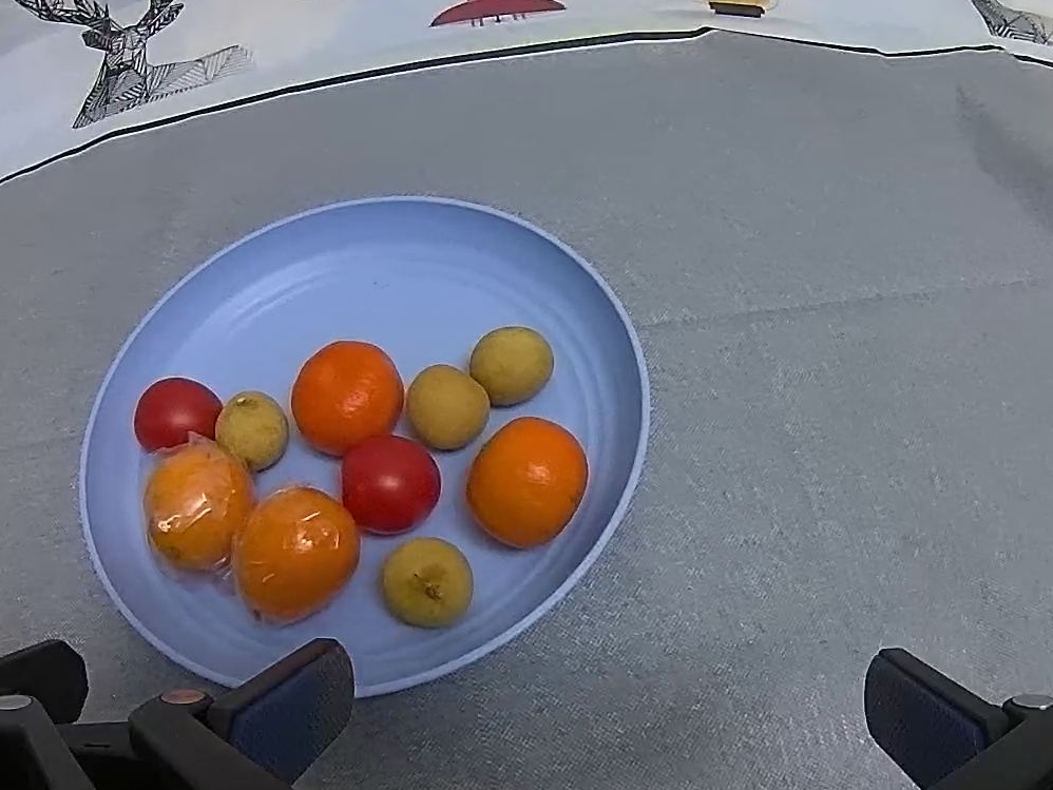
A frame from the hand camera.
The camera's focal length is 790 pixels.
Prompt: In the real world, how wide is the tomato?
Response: 3.2 cm

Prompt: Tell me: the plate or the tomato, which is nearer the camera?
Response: the tomato

